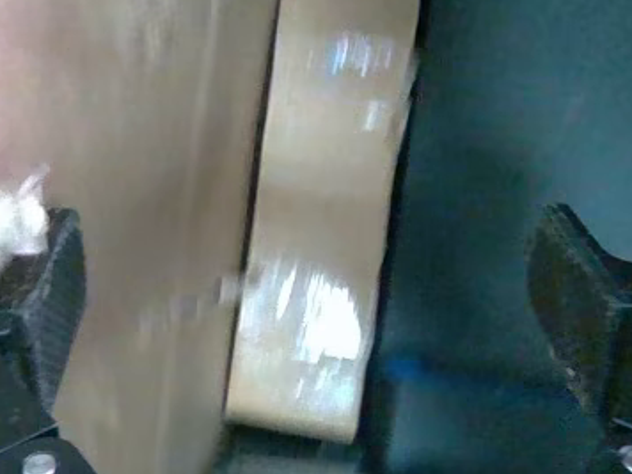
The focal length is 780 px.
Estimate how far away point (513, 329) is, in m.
0.316
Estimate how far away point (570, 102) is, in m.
0.310
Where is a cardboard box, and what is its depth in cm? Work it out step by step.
Pixel: (325, 208)
Edges: (257, 186), (390, 205)
Span in pixels = √((390 - 257)² + (205 - 186)²) = 134 px
Physical span ≈ 5.2 cm
Depth = focal length · physical span / span in pixels = 780 · 5.2 / 134 = 30.3 cm
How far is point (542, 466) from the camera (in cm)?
29.8
